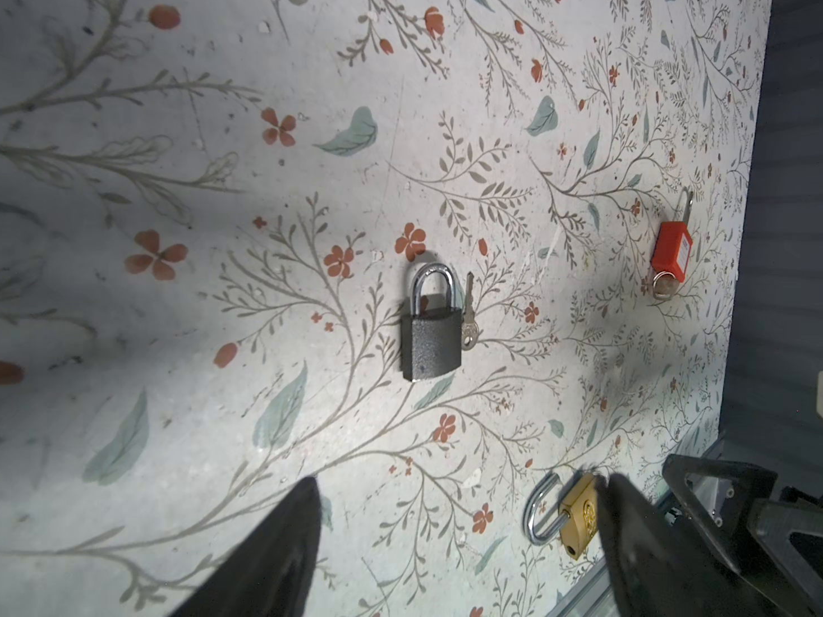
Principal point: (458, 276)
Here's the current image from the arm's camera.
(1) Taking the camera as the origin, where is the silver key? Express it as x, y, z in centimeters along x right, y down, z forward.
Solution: (0.8, 3.1, 21.2)
